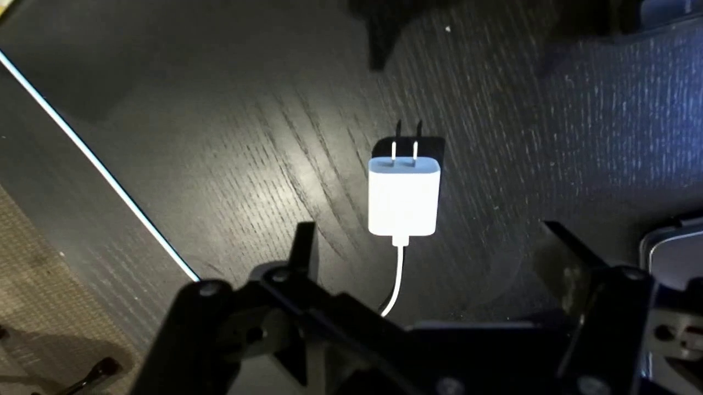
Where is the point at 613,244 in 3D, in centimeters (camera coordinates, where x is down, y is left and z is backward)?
(3.3, -18.5, -28.8)

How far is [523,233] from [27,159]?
344mm

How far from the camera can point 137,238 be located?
0.973 feet

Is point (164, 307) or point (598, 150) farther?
point (164, 307)

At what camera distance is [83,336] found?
131.9 cm

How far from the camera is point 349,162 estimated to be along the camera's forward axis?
267 mm

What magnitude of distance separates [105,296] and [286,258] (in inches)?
5.99

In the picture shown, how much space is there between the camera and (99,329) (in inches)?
51.60

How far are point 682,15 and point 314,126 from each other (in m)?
0.204

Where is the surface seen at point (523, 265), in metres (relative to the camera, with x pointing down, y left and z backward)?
(0.050, -0.125, -0.298)

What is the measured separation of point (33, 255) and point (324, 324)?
4.712ft

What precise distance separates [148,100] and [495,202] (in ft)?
0.774

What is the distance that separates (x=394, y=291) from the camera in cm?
30.9

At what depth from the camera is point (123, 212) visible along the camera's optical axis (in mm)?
287

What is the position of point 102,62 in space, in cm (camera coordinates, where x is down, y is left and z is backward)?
(-8.1, 15.1, -24.2)

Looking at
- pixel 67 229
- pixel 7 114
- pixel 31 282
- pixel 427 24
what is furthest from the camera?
pixel 31 282

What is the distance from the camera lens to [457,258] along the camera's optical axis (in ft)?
0.974

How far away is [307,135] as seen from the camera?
0.851 feet

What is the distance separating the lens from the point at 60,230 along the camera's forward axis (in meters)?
0.295

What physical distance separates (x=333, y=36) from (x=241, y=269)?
0.593 ft

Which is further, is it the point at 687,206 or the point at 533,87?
the point at 687,206

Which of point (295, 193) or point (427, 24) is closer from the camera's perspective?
point (427, 24)

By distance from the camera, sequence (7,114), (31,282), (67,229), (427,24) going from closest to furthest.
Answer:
(427,24), (7,114), (67,229), (31,282)
